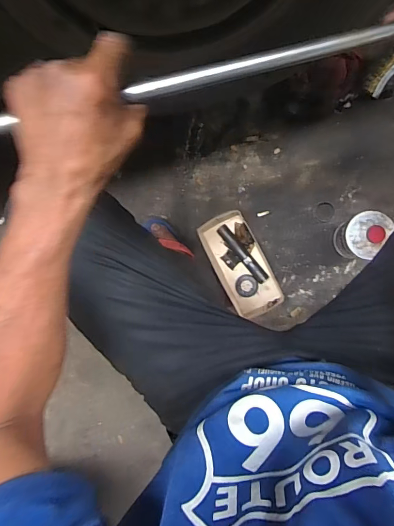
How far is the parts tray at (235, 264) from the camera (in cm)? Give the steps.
Endpoints: (215, 216), (265, 313)
Physical size ≈ 24.8 cm
Size in the image = √((265 - 215)² + (313 - 216)²) = 109 px
Focal length ≈ 370 px
Depth = focal length × physical size / size in the image = 370 × 24.8 / 109 = 84.2 cm
